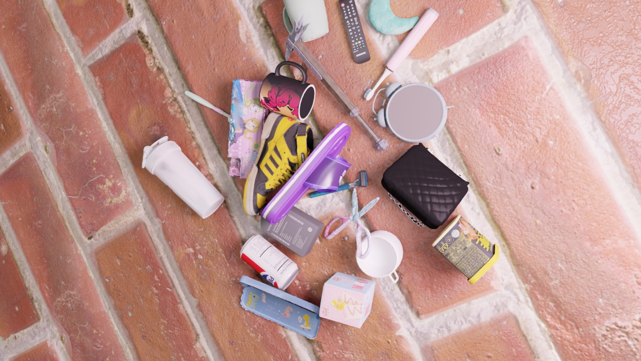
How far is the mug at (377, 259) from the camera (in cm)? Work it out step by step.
Edges: (379, 230), (379, 278)
Physical size across the view ~ 10.3 cm
Apparent size = 278 - 230 = 48 px
Focal length ~ 460 px
Depth = focal length * physical size / apparent size = 460 * 10.3 / 48 = 98.7 cm
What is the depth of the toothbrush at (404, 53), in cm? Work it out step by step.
Edges: (434, 10), (365, 100)
Physical size across the view ~ 23.5 cm
Apparent size = sqrt((434 - 365)**2 + (100 - 10)**2) = 113 px
Depth = focal length * physical size / apparent size = 460 * 23.5 / 113 = 95.7 cm
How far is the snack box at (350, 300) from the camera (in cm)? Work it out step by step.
Edges: (321, 293), (371, 306)
Physical size across the view ~ 11.3 cm
Apparent size = sqrt((371 - 321)**2 + (306 - 293)**2) = 52 px
Depth = focal length * physical size / apparent size = 460 * 11.3 / 52 = 100.0 cm
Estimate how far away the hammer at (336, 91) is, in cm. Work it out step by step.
Edges: (293, 24), (380, 151)
Physical size across the view ~ 33.0 cm
Apparent size = sqrt((380 - 293)**2 + (151 - 24)**2) = 154 px
Depth = focal length * physical size / apparent size = 460 * 33.0 / 154 = 98.6 cm
